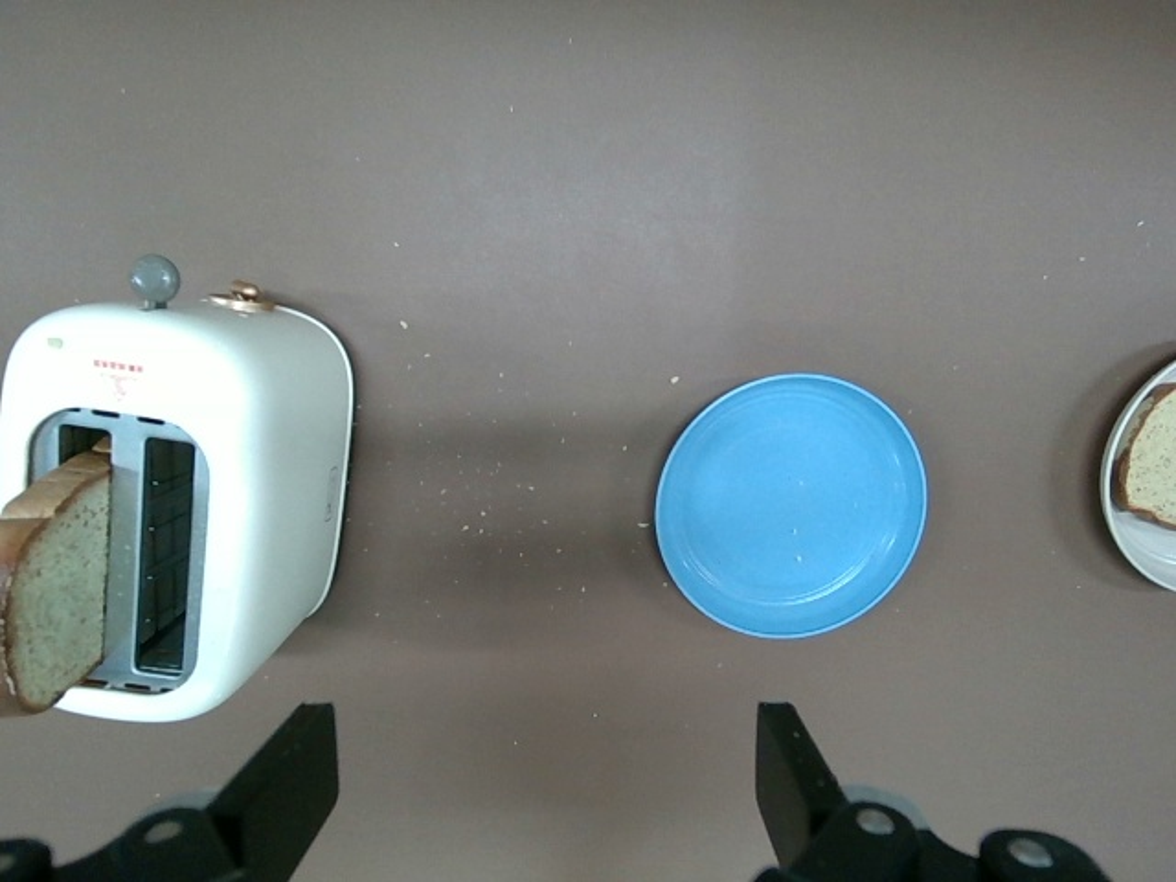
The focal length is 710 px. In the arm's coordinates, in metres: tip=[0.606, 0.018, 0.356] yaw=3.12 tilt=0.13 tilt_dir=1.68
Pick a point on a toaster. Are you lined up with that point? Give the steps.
Toaster: at (217, 395)
Going straight down, the gripper lands at: (571, 424)
Offset right in the picture ≈ -0.171 m
Offset up in the picture ≈ 0.049 m
Picture right, in the arm's axes = (cos(yaw), sin(yaw)) = (cos(3.12), sin(3.12)) = (-1.000, 0.022)
Picture up, in the arm's axes = (-sin(yaw), cos(yaw)) = (-0.022, -1.000)
Move = offset right × picture right + offset up × picture up = -0.171 × (-1.000, 0.022) + 0.049 × (-0.022, -1.000) = (0.170, -0.053) m
New position = tip + move = (0.606, 0.018) + (0.170, -0.053) = (0.776, -0.035) m
Distance to move = √(0.170² + (-0.053)²) = 0.178 m
Lined up (within 0.02 m)? 0.178 ≥ 0.02, so no
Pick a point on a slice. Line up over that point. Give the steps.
Slice: at (56, 528)
Going straight down, the gripper lands at: (571, 424)
Offset right in the picture ≈ -0.229 m
Offset up in the picture ≈ -0.003 m
Picture right, in the arm's axes = (cos(yaw), sin(yaw)) = (cos(3.12), sin(3.12)) = (-1.000, 0.022)
Picture up, in the arm's axes = (-sin(yaw), cos(yaw)) = (-0.022, -1.000)
Move = offset right × picture right + offset up × picture up = -0.229 × (-1.000, 0.022) + (-0.003) × (-0.022, -1.000) = (0.229, -0.002) m
New position = tip + move = (0.606, 0.018) + (0.229, -0.002) = (0.835, 0.016) m
Distance to move = √(0.229² + (-0.002)²) = 0.229 m
Lined up before the move (within 0.02 m)? 0.229 ≥ 0.02, so no
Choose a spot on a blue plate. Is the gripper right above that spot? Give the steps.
Blue plate: at (794, 486)
Going straight down, the gripper lands at: (571, 424)
Offset right in the picture ≈ 0.166 m
Offset up in the picture ≈ -0.049 m
Picture right, in the arm's axes = (cos(yaw), sin(yaw)) = (cos(3.12), sin(3.12)) = (-1.000, 0.022)
Picture up, in the arm's axes = (-sin(yaw), cos(yaw)) = (-0.022, -1.000)
Move = offset right × picture right + offset up × picture up = 0.166 × (-1.000, 0.022) + (-0.049) × (-0.022, -1.000) = (-0.165, 0.053) m
New position = tip + move = (0.606, 0.018) + (-0.165, 0.053) = (0.441, 0.071) m
Distance to move = √((-0.165)² + 0.053²) = 0.173 m
Lined up (within 0.02 m)? 0.173 ≥ 0.02, so no
